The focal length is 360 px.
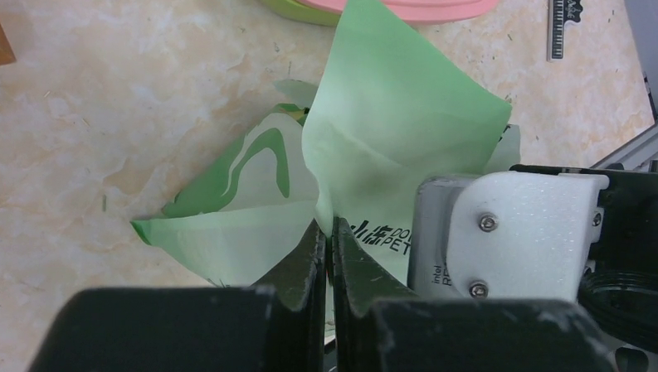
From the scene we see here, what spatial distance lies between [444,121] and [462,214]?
0.057 m

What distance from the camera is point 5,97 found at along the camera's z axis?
28.5 centimetres

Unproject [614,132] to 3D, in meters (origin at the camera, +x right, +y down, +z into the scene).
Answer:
(0.466, -0.088, 0.576)

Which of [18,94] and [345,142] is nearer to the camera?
[345,142]

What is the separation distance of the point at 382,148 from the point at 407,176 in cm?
1.7

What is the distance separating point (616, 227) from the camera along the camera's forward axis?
0.137 meters

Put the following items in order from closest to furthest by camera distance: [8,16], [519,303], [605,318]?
[519,303]
[605,318]
[8,16]

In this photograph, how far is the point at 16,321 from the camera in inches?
11.43

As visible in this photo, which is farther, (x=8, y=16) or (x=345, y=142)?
(x=8, y=16)

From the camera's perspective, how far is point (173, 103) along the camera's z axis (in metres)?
0.331

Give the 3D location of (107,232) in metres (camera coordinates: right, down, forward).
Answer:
(-0.195, 0.041, 0.313)

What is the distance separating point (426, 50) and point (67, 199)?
0.313 m

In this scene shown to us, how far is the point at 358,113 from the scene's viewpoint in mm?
142

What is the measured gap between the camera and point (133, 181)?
32.0cm

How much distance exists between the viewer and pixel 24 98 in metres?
0.289

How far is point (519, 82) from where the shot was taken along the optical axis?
495 millimetres

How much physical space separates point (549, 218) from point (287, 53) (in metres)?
0.329

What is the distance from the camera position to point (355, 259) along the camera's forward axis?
0.322 feet

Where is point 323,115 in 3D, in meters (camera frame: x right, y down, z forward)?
(-0.002, -0.028, 0.141)

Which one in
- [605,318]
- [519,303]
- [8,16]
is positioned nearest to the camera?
[519,303]

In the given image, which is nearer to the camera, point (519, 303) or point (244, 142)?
point (519, 303)

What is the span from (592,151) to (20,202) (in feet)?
2.365

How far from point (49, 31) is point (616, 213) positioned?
1.326 ft
